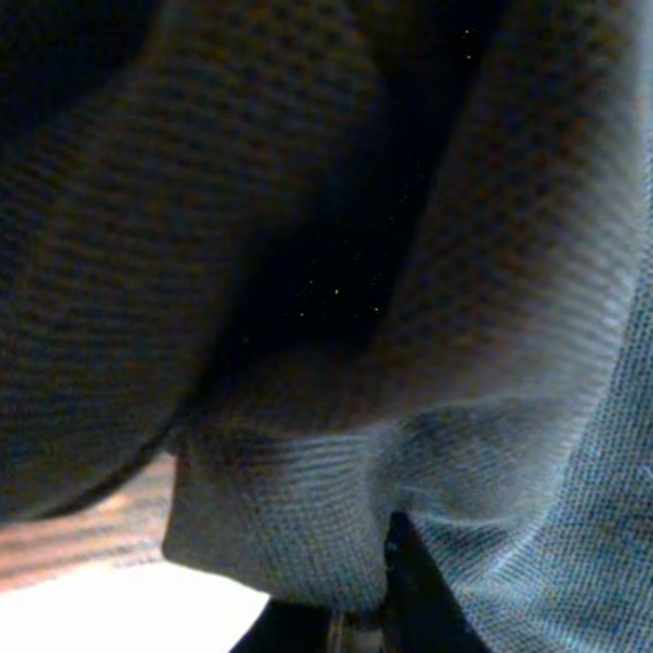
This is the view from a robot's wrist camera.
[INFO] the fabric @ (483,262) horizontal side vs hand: right
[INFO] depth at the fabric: 6.7 centimeters
